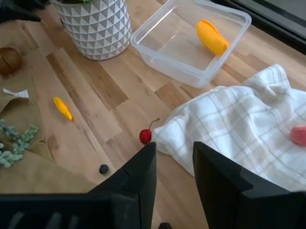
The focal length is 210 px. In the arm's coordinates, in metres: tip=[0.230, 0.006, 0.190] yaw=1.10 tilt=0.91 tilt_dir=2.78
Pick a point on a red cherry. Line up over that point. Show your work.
Red cherry: pixel (145, 135)
Going straight down, the gripper lands at: (186, 205)
Gap right in the picture ≈ -0.056 m
Gap up in the picture ≈ 0.099 m
Picture right, in the arm's axes = (cos(yaw), sin(yaw)) = (cos(1.10), sin(1.10)) = (0.454, 0.891)
Picture up, in the arm's axes = (-sin(yaw), cos(yaw)) = (-0.891, 0.454)
Move = gap right * picture right + gap up * picture up = -0.056 * (0.454, 0.891) + 0.099 * (-0.891, 0.454) = (-0.114, -0.005) m
Goal = tip + move = (0.230, 0.006) + (-0.114, -0.005) = (0.116, 0.001) m
Length of the move = sqrt((-0.114)^2 + (-0.005)^2) = 0.114 m
Lined up before moving (within 0.02 m)? 0.114 >= 0.02, so no
